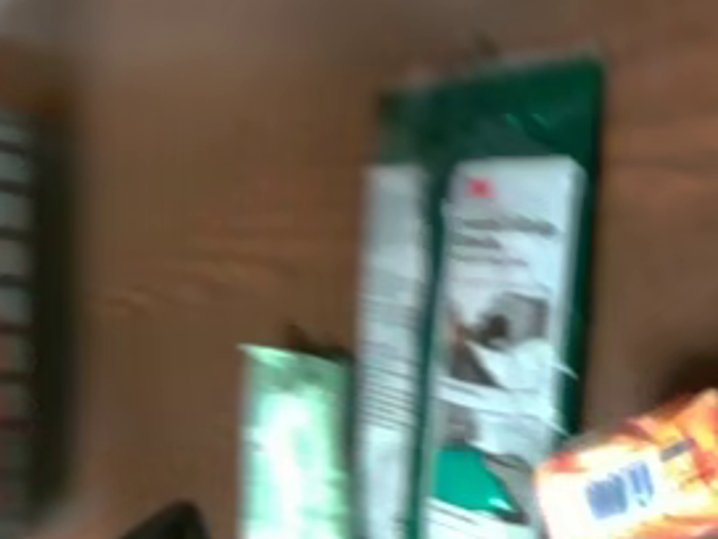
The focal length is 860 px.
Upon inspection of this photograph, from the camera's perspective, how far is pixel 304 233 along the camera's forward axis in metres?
0.47

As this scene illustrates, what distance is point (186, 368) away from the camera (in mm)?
577

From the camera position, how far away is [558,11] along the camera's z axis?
12.61 inches

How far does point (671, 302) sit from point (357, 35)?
226 mm

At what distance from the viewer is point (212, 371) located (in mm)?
546

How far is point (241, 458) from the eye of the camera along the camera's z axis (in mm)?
516

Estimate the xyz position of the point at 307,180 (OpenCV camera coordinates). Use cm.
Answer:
(-2.4, -4.7, 46.5)

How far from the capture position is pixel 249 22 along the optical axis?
0.52m

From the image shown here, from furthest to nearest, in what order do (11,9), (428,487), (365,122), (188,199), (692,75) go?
(11,9) > (188,199) > (365,122) > (428,487) > (692,75)

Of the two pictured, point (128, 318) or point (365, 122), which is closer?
point (365, 122)

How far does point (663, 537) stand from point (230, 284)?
34.9 centimetres

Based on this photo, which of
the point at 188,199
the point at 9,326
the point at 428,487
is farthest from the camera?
the point at 9,326

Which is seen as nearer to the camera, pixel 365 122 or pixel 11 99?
pixel 365 122

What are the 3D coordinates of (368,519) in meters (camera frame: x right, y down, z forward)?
(0.006, 0.112, 0.394)

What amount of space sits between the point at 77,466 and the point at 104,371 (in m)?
0.09

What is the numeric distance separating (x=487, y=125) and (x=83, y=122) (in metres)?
0.49

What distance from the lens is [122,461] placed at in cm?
65.7

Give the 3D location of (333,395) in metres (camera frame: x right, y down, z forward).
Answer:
(-0.009, 0.058, 0.409)

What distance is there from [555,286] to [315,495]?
0.18m

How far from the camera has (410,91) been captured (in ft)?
1.28

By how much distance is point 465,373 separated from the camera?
32.9 cm

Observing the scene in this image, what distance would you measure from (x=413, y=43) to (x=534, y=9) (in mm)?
76
